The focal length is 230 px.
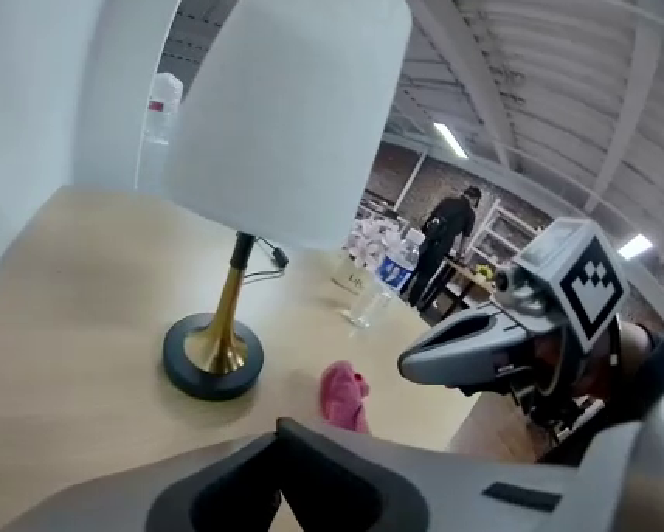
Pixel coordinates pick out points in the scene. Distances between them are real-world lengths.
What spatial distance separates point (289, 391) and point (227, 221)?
231mm

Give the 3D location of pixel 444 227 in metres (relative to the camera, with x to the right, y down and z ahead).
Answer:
(1.186, -0.421, 2.478)

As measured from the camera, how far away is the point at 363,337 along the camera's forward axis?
0.461 meters

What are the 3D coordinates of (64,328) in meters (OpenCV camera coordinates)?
(-0.313, 0.063, 0.158)

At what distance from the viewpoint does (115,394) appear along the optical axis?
0.144 metres

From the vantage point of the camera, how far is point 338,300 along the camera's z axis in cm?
55.1

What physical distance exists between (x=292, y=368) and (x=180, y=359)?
15.4 centimetres

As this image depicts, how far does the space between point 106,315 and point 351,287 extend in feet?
1.762

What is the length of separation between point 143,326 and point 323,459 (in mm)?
292

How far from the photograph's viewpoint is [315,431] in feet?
0.272

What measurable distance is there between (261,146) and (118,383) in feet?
0.844

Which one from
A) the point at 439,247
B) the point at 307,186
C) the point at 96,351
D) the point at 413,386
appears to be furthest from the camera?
the point at 439,247

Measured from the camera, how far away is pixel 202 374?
205mm

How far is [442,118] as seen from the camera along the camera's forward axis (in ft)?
13.049

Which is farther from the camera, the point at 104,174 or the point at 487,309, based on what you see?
the point at 104,174

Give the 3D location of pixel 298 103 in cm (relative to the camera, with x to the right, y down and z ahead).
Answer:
(-1.4, -8.9, 11.7)

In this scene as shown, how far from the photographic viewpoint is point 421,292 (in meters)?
2.748

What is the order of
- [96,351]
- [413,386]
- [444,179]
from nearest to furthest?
[96,351] → [413,386] → [444,179]

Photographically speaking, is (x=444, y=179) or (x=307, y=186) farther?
(x=444, y=179)

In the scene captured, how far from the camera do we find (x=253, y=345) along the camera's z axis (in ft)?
0.913

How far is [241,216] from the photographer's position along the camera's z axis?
0.130 meters

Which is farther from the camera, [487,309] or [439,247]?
[439,247]

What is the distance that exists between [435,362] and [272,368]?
0.208m
